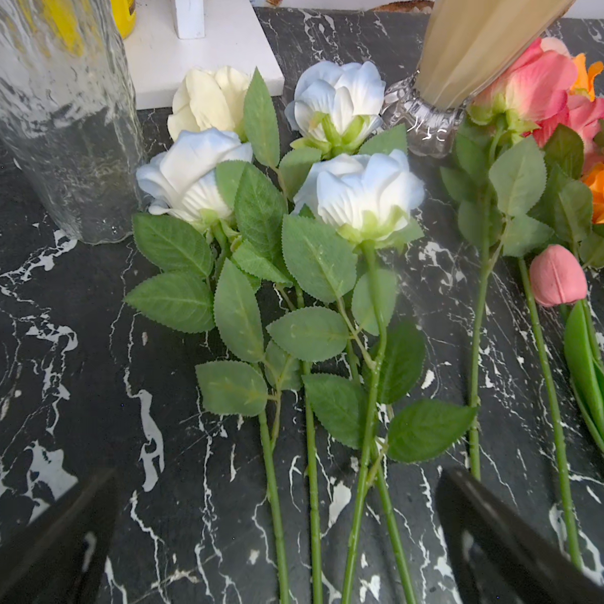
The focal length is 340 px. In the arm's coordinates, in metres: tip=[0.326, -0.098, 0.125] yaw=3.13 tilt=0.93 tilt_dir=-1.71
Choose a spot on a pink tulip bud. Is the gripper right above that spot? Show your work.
Pink tulip bud: pixel (557, 278)
Where the gripper would land: (246, 477)
Offset right in the image: about 0.230 m
Offset up in the image: about 0.127 m
Image right, in the arm's axes = (cos(yaw), sin(yaw)) = (cos(3.13), sin(3.13)) = (-1.000, 0.012)
Image up, in the arm's axes = (-sin(yaw), cos(yaw)) = (-0.012, -1.000)
Move = offset right * image right + offset up * image up = 0.230 * (-1.000, 0.012) + 0.127 * (-0.012, -1.000) = (-0.232, -0.124) m
Goal = tip + move = (0.326, -0.098) + (-0.232, -0.124) = (0.094, -0.222) m
Distance to move = sqrt((-0.232)^2 + (-0.124)^2) = 0.263 m
Lined up (within 0.02 m)? 0.263 >= 0.02, so no
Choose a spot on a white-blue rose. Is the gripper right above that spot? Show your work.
White-blue rose: pixel (332, 109)
Where the gripper would land: (246, 477)
Offset right in the image: about 0.052 m
Offset up in the image: about 0.241 m
Image right, in the arm's axes = (cos(yaw), sin(yaw)) = (cos(3.13), sin(3.13)) = (-1.000, 0.012)
Image up, in the arm's axes = (-sin(yaw), cos(yaw)) = (-0.012, -1.000)
Move = offset right * image right + offset up * image up = 0.052 * (-1.000, 0.012) + 0.241 * (-0.012, -1.000) = (-0.055, -0.240) m
Goal = tip + move = (0.326, -0.098) + (-0.055, -0.240) = (0.271, -0.338) m
Distance to move = sqrt((-0.055)^2 + (-0.240)^2) = 0.246 m
Lined up (within 0.02 m)? 0.246 >= 0.02, so no
